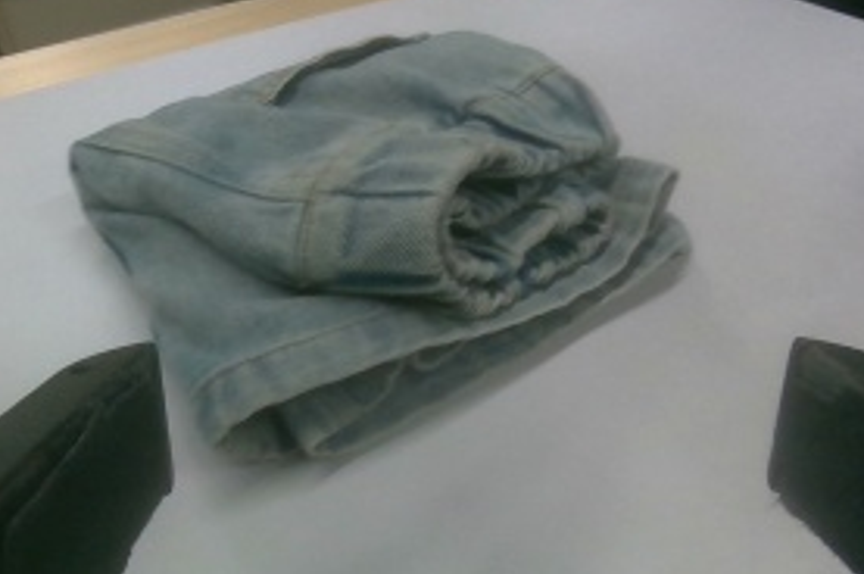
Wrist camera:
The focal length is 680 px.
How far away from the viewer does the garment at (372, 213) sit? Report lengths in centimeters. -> 19.5
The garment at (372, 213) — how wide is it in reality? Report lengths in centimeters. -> 18.1
